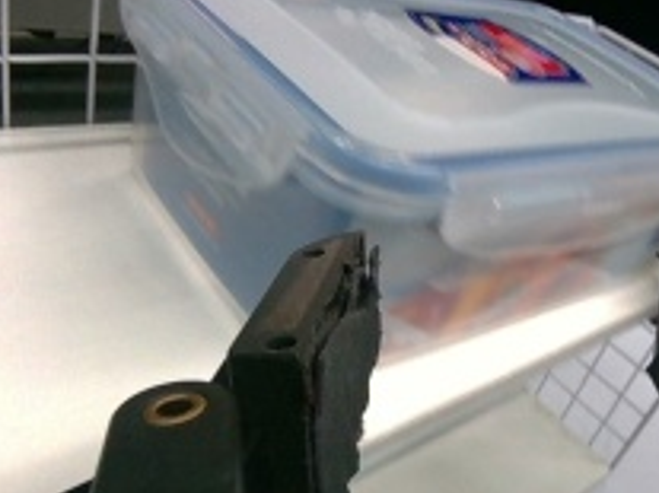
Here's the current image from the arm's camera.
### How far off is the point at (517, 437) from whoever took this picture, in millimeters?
Roughly 432 mm.

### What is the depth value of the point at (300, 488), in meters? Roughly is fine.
I'd estimate 0.08 m.

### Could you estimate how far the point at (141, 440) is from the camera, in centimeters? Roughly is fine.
The camera is 7 cm from the point at (141, 440).

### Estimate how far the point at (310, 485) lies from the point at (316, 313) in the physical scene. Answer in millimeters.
I'd say 20 mm.

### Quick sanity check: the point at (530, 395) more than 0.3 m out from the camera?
yes

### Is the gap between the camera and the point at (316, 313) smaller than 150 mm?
yes

